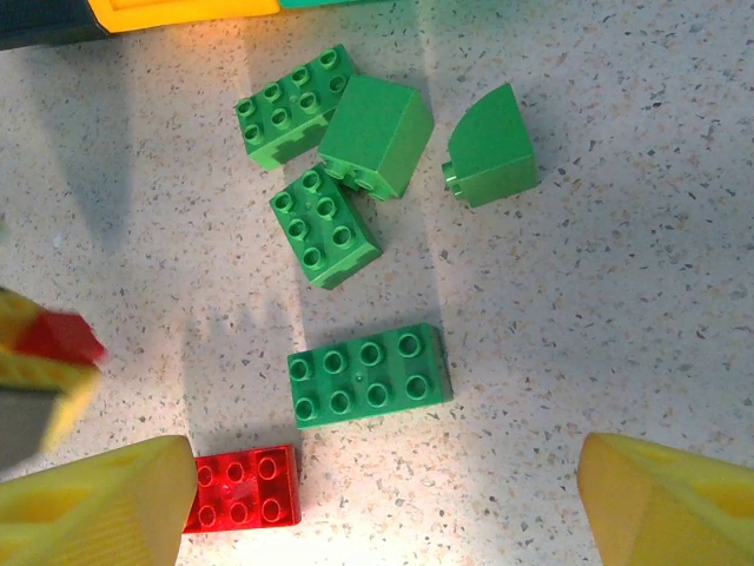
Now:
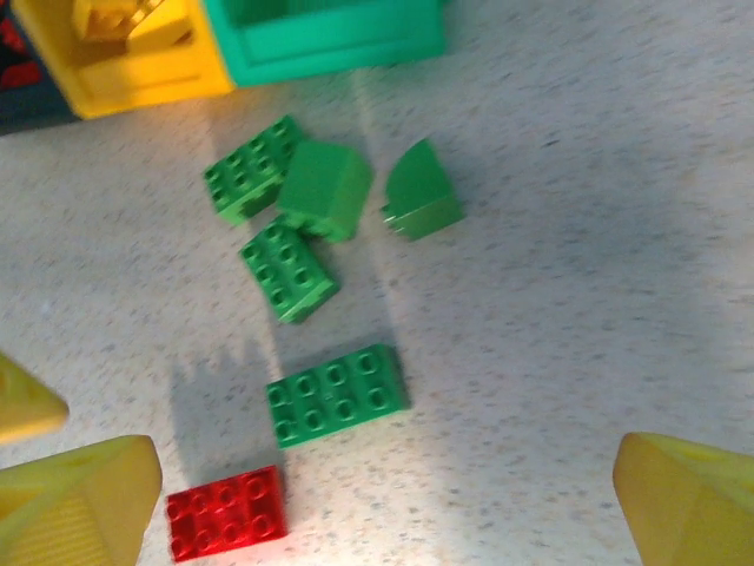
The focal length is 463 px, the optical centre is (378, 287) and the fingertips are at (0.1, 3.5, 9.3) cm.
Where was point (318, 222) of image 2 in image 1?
[364, 174]
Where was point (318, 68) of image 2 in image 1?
out of view
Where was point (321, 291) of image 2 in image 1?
[359, 255]
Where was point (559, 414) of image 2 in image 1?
[627, 428]
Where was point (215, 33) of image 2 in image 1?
out of view
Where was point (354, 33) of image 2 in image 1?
out of view
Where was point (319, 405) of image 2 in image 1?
[348, 386]
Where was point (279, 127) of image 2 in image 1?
[328, 60]
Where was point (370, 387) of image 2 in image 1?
[409, 373]
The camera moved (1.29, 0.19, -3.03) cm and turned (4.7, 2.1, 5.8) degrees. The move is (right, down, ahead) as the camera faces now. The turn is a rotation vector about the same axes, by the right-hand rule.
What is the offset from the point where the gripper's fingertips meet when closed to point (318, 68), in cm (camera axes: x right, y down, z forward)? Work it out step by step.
Same point in image 1: out of view, so can't triangulate
Depth ~ 24.3 cm
Right of the camera = (x - centre x) * depth / focal length = (318 - 378) * 24.3 / 463 = -3.1 cm
Down from the camera = (y - centre y) * depth / focal length = (68 - 287) * 24.3 / 463 = -11.5 cm
Offset = (right, down, depth) - fingertips = (-3.1, -11.5, 24.3) - (0.1, 3.5, 9.3) = (-3.2, -15.0, 15.0) cm
Between the fingers? no
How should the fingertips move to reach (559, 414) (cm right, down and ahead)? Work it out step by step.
Same point in image 1: (627, 428)
Lens distortion: small
Without the rotation = (627, 428) rotated by (-4.7, -2.1, -5.8) degrees = (627, 442)
Parallax in x = 627 - 559 = 68 px
Pixels from centre = 627 - 378 = 249 px
Depth = (focal length * move right - pixels from centre * move ahead) / parallax = (463 * 1.29 - 249 * (-3.03)) / 68 = (597.27 - (-754.47)) / 68 = 1351.74 / 68 = 19.9 cm
Right of the camera = (x - centre x) * depth / focal length = (559 - 378) * 19.9 / 463 = 7.8 cm
Down from the camera = (y - centre y) * depth / focal length = (414 - 287) * 19.9 / 463 = 5.5 cm
Offset = (right, down, depth) - fingertips = (7.8, 5.5, 19.9) - (0.1, 3.5, 9.3) = (7.7, 2.0, 10.6) cm
Between the fingers? no
